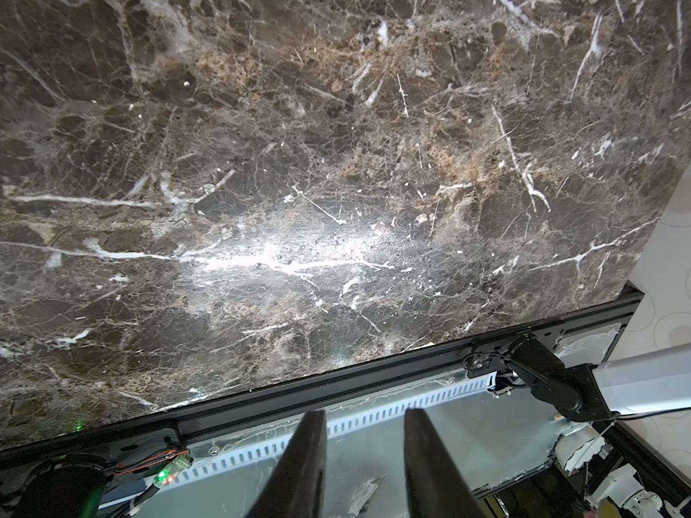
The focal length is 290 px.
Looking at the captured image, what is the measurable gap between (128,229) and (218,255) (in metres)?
0.068

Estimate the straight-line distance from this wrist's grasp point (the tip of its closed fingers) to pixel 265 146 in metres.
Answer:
0.216

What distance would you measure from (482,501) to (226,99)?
1153 mm

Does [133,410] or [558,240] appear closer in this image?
[133,410]

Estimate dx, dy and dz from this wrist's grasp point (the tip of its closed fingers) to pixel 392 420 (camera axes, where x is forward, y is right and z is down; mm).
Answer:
(369, 71, 194)

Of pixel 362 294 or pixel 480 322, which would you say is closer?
pixel 362 294

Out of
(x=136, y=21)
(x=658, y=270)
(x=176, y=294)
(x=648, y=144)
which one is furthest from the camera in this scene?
(x=658, y=270)

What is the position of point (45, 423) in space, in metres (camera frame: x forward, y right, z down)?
(0.300, -0.289, 0.149)

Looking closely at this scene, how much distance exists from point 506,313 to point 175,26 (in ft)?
1.618

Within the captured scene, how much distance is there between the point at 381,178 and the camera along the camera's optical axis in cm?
28.5

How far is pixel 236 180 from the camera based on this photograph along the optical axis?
9.89 inches

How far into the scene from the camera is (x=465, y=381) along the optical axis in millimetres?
478

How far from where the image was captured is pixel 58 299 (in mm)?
254

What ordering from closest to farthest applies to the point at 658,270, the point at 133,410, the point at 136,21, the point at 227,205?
the point at 136,21 < the point at 227,205 < the point at 133,410 < the point at 658,270

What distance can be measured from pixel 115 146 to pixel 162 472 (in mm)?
331

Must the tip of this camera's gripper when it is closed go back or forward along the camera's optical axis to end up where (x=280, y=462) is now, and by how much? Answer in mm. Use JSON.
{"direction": "back", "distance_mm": 23}

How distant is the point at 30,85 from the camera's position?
195 mm

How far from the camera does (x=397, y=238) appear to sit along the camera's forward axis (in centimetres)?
32.1

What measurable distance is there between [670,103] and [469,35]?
1.076 ft

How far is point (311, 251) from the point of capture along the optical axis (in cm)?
29.9

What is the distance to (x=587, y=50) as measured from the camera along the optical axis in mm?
286

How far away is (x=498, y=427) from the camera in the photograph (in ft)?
1.958

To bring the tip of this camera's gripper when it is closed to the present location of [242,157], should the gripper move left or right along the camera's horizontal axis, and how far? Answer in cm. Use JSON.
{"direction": "left", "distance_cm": 9.0}

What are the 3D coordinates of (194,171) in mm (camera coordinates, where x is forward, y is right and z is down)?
(239, -119, -65)

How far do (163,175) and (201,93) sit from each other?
0.066m

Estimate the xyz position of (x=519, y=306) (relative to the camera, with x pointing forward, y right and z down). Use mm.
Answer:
(443, 277, 70)
